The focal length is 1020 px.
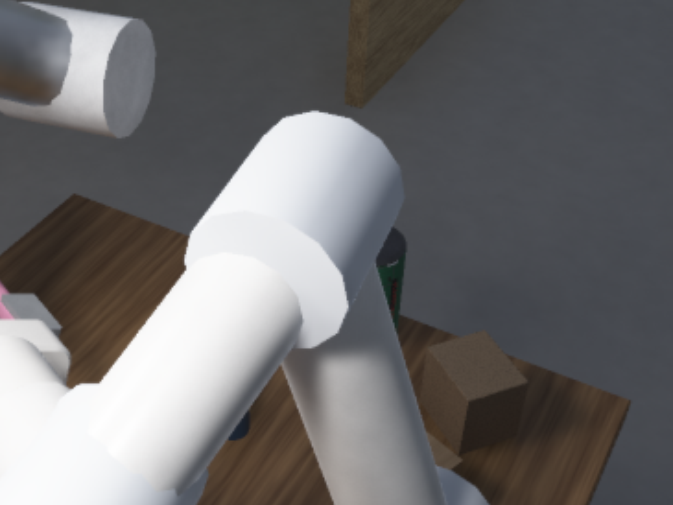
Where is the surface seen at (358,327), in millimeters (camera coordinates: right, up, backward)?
(11, -38, -521)

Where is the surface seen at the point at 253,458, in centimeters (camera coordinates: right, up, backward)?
(-7.3, -18.1, -89.4)

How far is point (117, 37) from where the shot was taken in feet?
2.715

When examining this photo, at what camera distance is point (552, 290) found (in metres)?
2.168

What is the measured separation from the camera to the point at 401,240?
943mm

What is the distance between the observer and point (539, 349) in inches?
80.06

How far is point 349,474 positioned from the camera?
0.573 meters

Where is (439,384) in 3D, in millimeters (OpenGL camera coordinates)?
(89, -115, -907)

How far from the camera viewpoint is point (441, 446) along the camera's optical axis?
851mm

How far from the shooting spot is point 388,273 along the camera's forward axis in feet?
3.052

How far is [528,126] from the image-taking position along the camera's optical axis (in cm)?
264.7

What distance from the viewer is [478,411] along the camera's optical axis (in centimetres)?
88.1
